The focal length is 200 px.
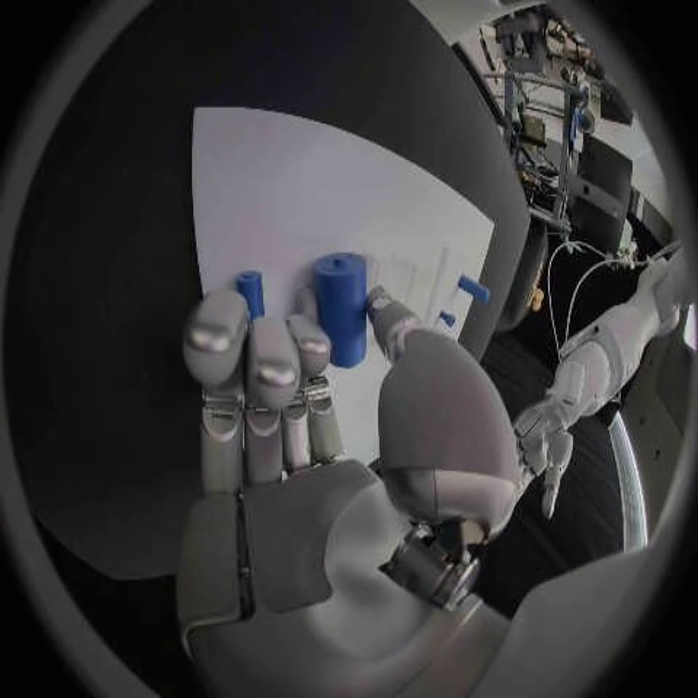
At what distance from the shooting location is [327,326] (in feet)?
0.411

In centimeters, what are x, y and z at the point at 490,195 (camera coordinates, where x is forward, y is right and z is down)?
(21.4, 22.4, -18.7)

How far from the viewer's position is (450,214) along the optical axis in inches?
6.83

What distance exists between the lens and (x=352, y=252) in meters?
0.133

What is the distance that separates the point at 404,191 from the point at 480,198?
16.9 centimetres

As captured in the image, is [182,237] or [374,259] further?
[374,259]

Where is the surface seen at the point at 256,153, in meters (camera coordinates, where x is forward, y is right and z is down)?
(0.074, -0.044, -0.079)

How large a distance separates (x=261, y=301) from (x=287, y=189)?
0.171 feet

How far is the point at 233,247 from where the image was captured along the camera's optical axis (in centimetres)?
9.0

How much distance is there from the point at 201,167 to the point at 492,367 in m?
2.022

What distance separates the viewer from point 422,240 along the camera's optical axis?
167mm

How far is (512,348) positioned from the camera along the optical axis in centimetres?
182.1

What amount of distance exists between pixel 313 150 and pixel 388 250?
0.087m

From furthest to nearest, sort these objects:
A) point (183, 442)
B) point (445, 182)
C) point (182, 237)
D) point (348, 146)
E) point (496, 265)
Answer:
point (496, 265) > point (445, 182) > point (183, 442) > point (348, 146) > point (182, 237)

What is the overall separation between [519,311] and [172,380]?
64.00 inches

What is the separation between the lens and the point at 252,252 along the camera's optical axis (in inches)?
3.81

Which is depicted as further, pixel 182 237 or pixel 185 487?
pixel 185 487

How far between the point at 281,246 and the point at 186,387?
0.099 meters

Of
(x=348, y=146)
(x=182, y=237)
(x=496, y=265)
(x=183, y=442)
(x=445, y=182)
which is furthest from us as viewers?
(x=496, y=265)

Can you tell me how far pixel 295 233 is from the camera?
0.106 m

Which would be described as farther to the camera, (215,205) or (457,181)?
(457,181)

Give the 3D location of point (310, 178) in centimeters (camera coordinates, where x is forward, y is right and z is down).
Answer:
(9.5, -1.9, -7.8)

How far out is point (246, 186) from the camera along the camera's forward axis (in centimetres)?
8.0
